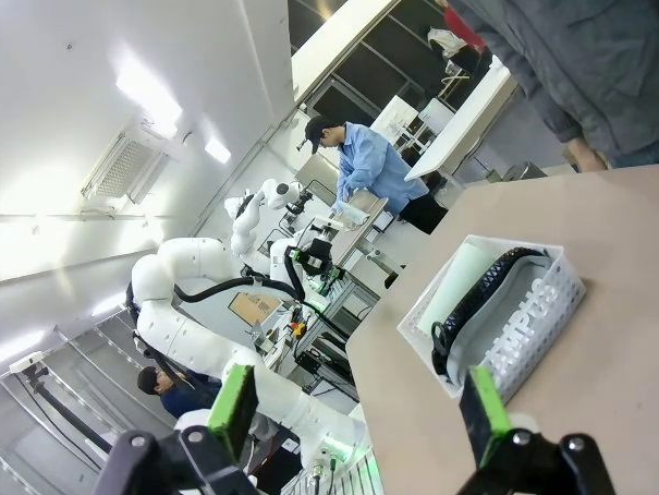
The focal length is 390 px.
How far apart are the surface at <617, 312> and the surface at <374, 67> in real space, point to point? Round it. 557cm
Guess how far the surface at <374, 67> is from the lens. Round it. 522cm
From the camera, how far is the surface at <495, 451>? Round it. 9cm
